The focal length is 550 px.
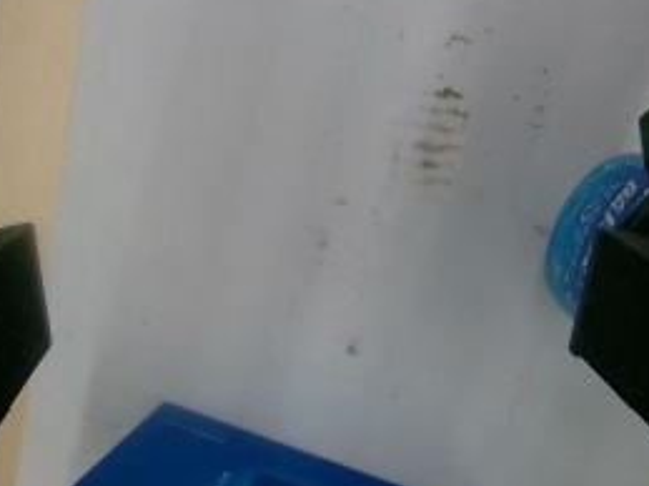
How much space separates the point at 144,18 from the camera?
365 mm

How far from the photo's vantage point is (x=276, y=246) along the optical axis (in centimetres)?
37.9

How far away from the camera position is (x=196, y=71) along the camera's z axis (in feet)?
1.202

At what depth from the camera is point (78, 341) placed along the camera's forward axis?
41.1 centimetres

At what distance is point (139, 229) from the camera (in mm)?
390

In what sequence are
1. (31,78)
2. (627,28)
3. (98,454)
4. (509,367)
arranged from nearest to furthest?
(627,28) → (509,367) → (31,78) → (98,454)

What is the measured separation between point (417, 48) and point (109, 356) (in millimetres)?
315

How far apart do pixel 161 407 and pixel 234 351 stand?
0.070 m

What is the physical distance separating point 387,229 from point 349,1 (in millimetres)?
149

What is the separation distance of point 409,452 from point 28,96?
1.285ft

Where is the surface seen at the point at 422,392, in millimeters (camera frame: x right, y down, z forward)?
(64, 100, 382)

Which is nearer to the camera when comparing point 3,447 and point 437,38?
point 437,38

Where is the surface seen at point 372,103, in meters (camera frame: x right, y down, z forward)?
(0.030, -0.090, 0.356)

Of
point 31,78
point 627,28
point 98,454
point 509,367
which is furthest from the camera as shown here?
point 98,454

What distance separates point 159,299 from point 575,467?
30.2cm

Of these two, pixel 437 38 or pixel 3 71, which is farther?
pixel 3 71

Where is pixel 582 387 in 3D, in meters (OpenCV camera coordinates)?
(0.161, 0.091, 0.369)

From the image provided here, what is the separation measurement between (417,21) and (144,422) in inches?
12.71

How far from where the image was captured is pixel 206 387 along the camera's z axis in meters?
0.402

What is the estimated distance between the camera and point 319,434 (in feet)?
1.299

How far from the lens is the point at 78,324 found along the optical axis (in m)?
0.409

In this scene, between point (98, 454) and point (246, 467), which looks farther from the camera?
point (98, 454)

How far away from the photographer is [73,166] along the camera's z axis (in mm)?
389
